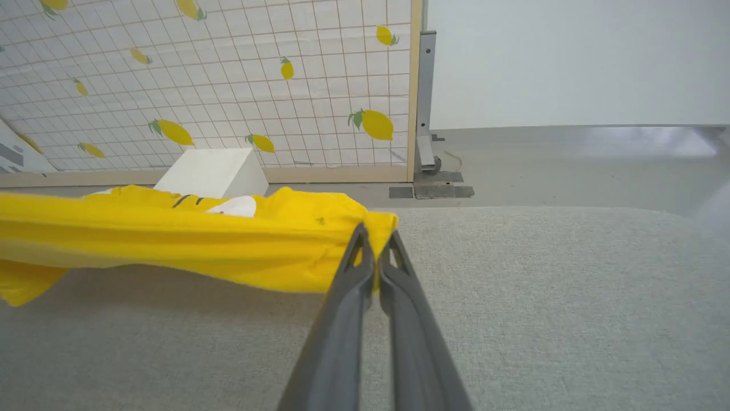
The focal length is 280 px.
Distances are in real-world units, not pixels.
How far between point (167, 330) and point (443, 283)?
23.3 centimetres

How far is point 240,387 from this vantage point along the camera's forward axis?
0.628ft

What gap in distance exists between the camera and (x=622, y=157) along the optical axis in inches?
34.56

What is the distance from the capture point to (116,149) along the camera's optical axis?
2.870 feet

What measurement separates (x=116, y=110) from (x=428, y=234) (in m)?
0.95

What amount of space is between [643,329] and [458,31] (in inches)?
28.32

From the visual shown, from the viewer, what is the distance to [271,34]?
0.60 meters

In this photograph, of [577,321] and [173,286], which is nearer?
[577,321]

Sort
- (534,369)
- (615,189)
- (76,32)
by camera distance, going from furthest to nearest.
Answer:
1. (615,189)
2. (76,32)
3. (534,369)

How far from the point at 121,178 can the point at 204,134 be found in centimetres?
44.0

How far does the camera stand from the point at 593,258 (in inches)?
9.93

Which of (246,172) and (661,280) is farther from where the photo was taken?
(246,172)

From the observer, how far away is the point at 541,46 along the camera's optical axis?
27.71 inches

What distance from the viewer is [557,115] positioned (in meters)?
0.84

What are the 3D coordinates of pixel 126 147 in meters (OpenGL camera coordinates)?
(-0.753, 0.183, -0.864)

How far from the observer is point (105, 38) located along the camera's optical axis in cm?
62.3

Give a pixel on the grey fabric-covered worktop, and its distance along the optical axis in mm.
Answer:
(542, 296), 227 mm

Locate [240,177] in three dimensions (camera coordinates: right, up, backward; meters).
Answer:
(-0.341, 0.077, -0.772)
